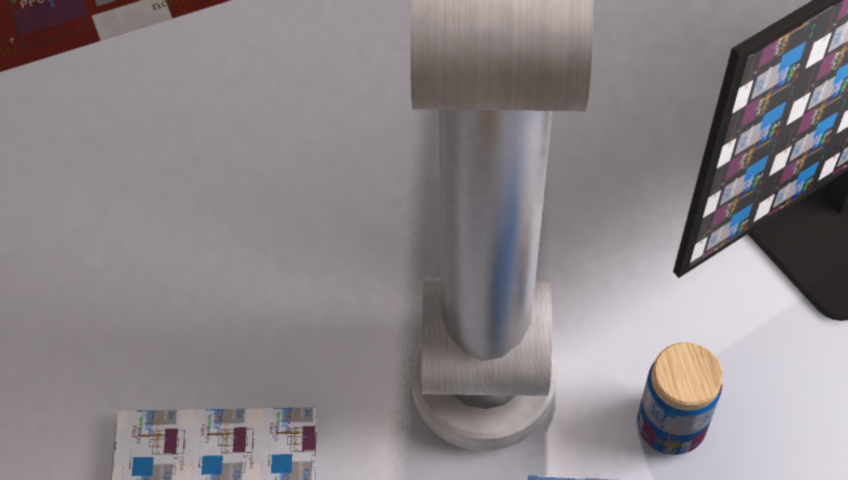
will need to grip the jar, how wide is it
About 6 cm.
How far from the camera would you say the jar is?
Estimated at 127 cm.
